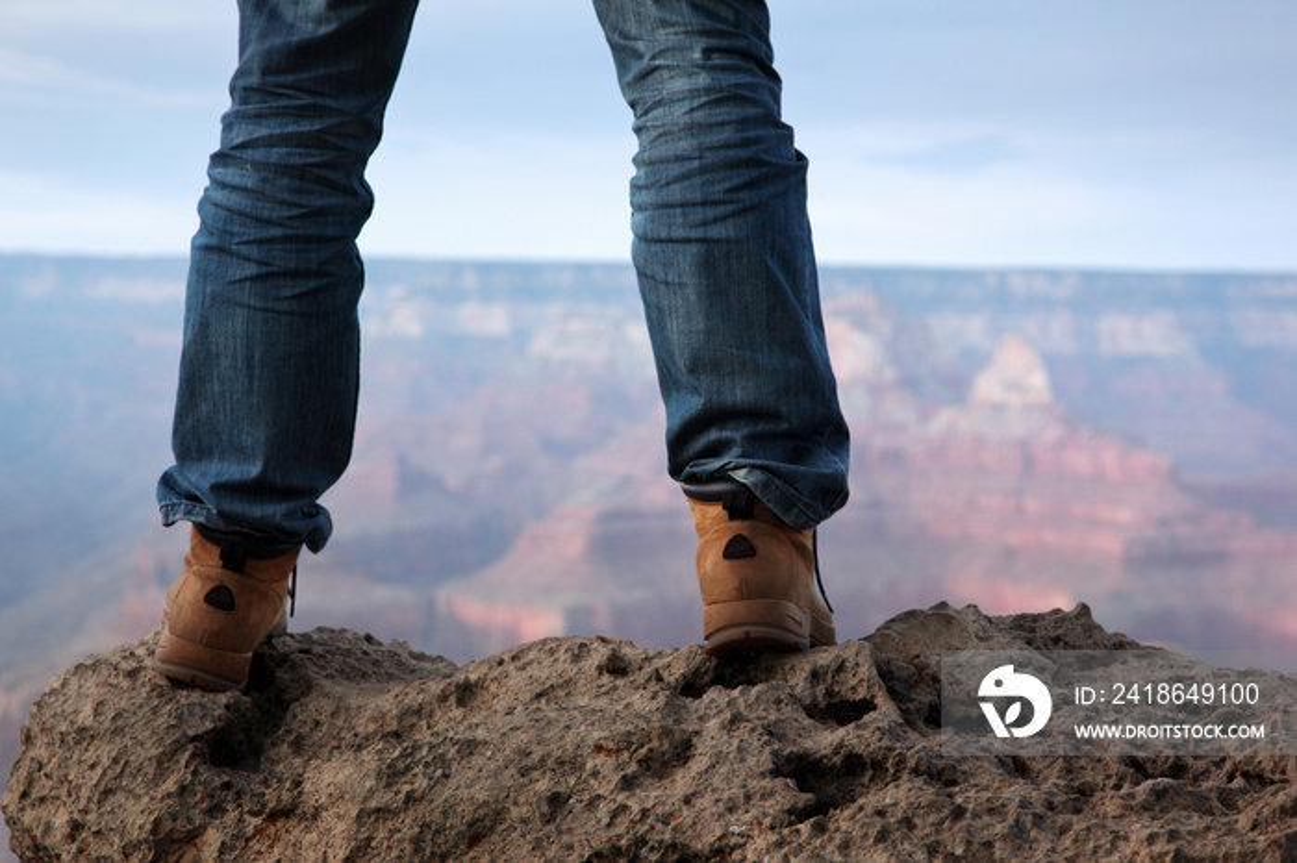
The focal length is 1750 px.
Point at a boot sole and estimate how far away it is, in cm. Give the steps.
Location: (762, 628)
Edge pixels: (703, 626), (834, 632)
Span in the image = sqrt((834 - 703)^2 + (632 - 626)^2) = 131 px
Actual span ≈ 8.3 cm
Depth = focal length * actual span / span in the image = 1750 * 8.3 / 131 = 110.9 cm
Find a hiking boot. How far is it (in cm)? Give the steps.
Location: (756, 576)
Edge pixels: (712, 487), (793, 649)
Span in the image = sqrt((793 - 712)^2 + (649 - 487)^2) = 181 px
Actual span ≈ 11.3 cm
Depth = focal length * actual span / span in the image = 1750 * 11.3 / 181 = 109.3 cm
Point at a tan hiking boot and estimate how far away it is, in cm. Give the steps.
Location: (221, 613)
Edge pixels: (178, 680), (299, 549)
Span in the image = sqrt((299 - 178)^2 + (680 - 549)^2) = 178 px
Actual span ≈ 12.4 cm
Depth = focal length * actual span / span in the image = 1750 * 12.4 / 178 = 121.9 cm
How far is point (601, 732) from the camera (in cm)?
105.2
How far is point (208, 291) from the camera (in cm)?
115.6
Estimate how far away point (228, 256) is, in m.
1.147
